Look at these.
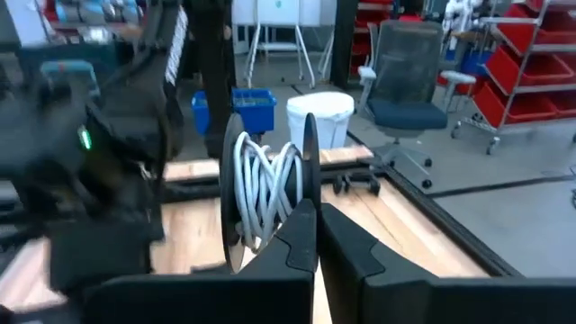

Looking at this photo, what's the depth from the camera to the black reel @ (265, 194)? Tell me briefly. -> About 0.12 m.
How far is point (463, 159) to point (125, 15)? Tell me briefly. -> That's roughly 3.23 m.
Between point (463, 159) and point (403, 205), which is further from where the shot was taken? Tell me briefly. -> Point (463, 159), I'd say.
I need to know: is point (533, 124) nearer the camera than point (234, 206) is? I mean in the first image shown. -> no
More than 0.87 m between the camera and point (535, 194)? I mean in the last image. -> yes
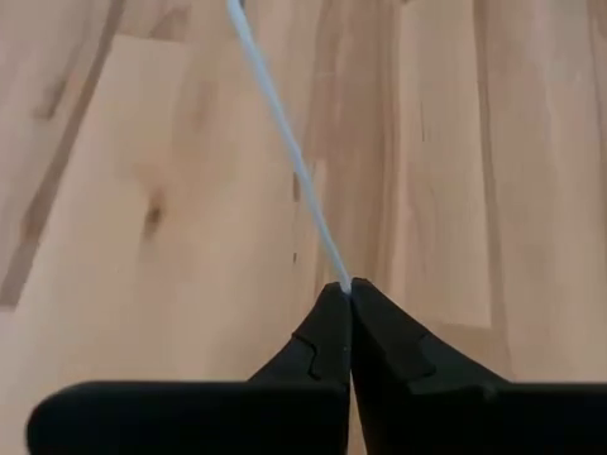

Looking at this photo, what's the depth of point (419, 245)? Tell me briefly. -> It's roughly 0.21 m from the lens.
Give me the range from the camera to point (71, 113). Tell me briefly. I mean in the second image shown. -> It's about 0.21 m away.
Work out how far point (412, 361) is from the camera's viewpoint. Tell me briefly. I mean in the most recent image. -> I'd say 0.06 m.
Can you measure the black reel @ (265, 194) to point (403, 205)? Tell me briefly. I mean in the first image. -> I get 0.56 m.
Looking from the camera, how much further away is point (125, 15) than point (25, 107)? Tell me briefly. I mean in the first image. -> 2.36 m, approximately.
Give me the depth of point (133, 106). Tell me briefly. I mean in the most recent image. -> Close to 0.22 m.
